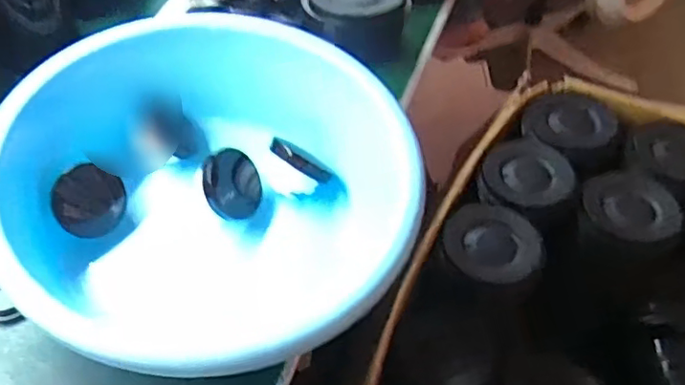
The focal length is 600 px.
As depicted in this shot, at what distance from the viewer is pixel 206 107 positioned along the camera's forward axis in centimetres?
66.0

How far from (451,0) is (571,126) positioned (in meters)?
0.251

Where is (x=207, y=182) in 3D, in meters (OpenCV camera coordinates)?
(-0.138, -0.010, 0.593)

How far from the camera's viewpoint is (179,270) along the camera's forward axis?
1.956 feet

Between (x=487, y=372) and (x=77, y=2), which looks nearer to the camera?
(x=487, y=372)

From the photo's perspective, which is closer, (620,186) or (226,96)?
(226,96)

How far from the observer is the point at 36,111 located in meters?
0.544

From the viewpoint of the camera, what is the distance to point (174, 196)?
0.645 metres

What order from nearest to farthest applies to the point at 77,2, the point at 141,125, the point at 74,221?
the point at 74,221 < the point at 141,125 < the point at 77,2

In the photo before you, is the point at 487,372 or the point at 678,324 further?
the point at 678,324

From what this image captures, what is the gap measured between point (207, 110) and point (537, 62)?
1571 millimetres

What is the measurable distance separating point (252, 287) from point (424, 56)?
437 millimetres

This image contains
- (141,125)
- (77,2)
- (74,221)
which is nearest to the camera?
(74,221)

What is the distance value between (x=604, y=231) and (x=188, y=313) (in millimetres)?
532

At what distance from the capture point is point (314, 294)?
593 millimetres

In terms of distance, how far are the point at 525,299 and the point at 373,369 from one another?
0.679 ft

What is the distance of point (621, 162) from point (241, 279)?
54.2 centimetres

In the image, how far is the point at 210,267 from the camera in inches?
23.86

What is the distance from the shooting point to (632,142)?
34.65 inches

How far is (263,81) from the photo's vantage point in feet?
2.181

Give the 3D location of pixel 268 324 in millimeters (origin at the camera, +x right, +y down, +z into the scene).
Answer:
(-72, 126, 569)

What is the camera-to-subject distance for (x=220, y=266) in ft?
1.999

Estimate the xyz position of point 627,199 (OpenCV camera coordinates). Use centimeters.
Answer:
(34.4, 0.9, 80.9)
